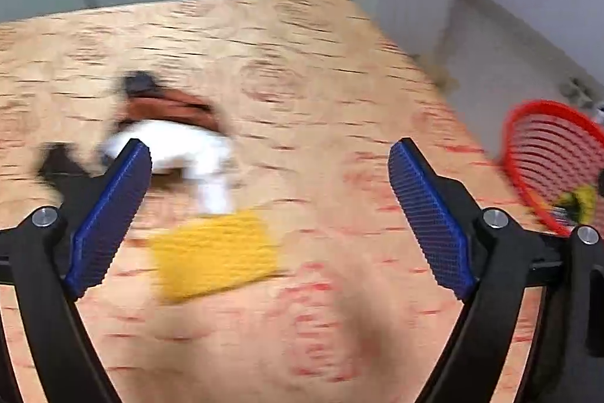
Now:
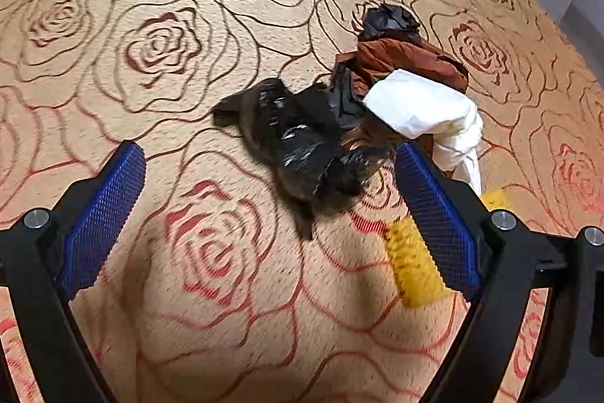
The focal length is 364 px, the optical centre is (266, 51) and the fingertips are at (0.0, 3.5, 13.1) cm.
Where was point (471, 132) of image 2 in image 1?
[202, 161]
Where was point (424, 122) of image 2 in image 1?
[160, 160]
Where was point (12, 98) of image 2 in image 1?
out of view
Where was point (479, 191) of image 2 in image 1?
[228, 211]
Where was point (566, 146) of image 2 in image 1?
[359, 153]
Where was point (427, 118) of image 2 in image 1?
[157, 156]
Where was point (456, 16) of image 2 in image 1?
[253, 54]
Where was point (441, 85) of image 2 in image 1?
[186, 126]
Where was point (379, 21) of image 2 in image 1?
[131, 85]
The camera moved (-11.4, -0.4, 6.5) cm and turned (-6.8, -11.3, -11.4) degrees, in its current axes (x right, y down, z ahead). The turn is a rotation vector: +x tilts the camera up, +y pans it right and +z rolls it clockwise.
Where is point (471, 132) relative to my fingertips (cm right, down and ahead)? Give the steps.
Match in image 1: (202, 161)
Lens distortion: too large to triangulate
Estimated depth ≈ 16.8 cm
Right of the camera ≈ 10.9 cm
Down from the camera ≈ 4.3 cm
From the fingertips = (right, down, depth) − fingertips = (10.9, 4.3, 16.8) − (0.0, 3.5, 13.1) = (10.9, 0.8, 3.7) cm
Would the fingertips close on that exact spot? no
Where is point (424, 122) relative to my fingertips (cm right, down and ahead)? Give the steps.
Match in image 1: (160, 160)
Lens distortion: too large to triangulate
Estimated depth ≈ 16.6 cm
Right of the camera ≈ 7.9 cm
Down from the camera ≈ 3.6 cm
From the fingertips = (right, down, depth) − fingertips = (7.9, 3.6, 16.6) − (0.0, 3.5, 13.1) = (7.9, 0.1, 3.5) cm
Would the fingertips close on that exact spot? no
